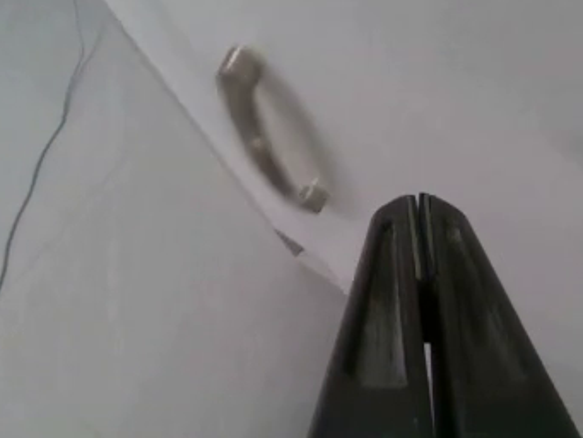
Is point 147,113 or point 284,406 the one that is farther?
point 147,113

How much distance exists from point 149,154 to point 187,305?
352 millimetres

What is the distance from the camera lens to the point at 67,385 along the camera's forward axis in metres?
1.075

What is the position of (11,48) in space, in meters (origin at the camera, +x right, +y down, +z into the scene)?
(-0.675, -0.413, 1.496)

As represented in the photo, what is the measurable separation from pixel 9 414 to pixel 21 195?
0.458 metres

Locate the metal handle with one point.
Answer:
[255,132]

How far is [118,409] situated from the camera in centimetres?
102.2

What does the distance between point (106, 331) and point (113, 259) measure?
0.139m

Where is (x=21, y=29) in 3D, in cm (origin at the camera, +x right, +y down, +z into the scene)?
(-65.8, -46.5, 151.3)

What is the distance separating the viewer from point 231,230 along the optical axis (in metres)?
1.075

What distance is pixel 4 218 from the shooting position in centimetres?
128.1

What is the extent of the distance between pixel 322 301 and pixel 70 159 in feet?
2.201

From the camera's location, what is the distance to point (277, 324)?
0.969 m

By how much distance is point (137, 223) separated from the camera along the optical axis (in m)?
1.153

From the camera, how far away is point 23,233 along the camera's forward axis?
1.248 metres

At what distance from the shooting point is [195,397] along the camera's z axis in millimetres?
978
